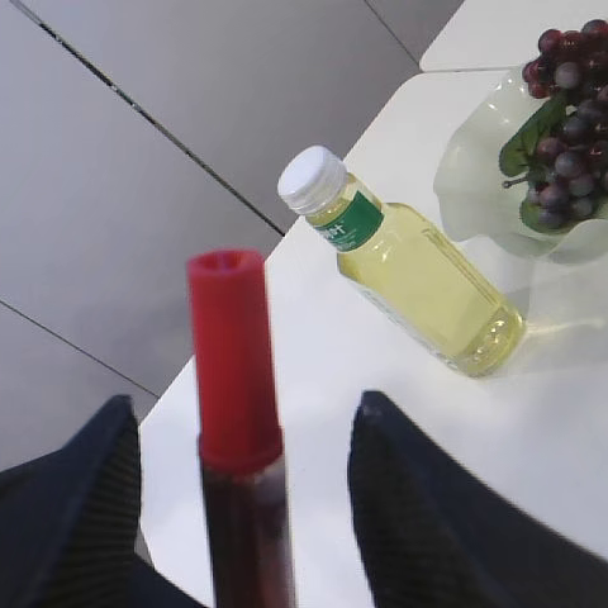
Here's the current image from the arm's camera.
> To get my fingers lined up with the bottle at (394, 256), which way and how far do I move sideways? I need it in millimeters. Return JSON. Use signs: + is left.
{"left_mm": -102}
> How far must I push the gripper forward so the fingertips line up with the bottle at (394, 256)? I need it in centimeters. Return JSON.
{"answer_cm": 26.3}
